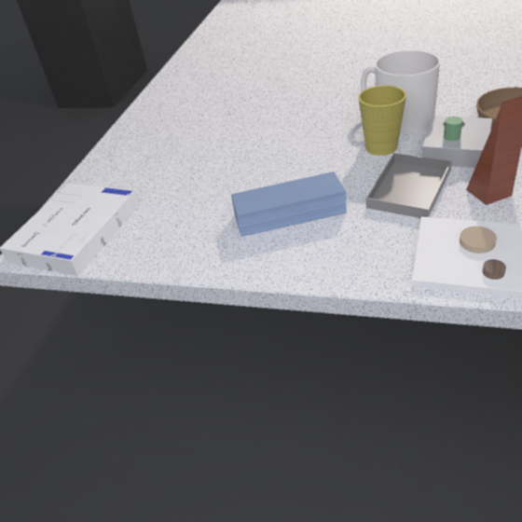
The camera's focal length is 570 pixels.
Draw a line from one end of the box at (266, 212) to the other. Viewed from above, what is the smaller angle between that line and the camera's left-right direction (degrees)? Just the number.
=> 12
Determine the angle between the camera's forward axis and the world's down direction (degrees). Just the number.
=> 50
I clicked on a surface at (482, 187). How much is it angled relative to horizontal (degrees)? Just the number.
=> 90
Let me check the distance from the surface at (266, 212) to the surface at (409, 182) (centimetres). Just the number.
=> 21.6
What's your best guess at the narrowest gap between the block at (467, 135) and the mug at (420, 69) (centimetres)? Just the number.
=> 1.1
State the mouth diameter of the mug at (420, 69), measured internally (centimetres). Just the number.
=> 9.2
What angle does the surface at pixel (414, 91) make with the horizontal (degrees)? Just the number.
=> 89
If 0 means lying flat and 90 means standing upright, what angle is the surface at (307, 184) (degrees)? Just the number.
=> 0
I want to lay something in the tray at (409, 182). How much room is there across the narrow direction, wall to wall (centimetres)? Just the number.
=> 8.0
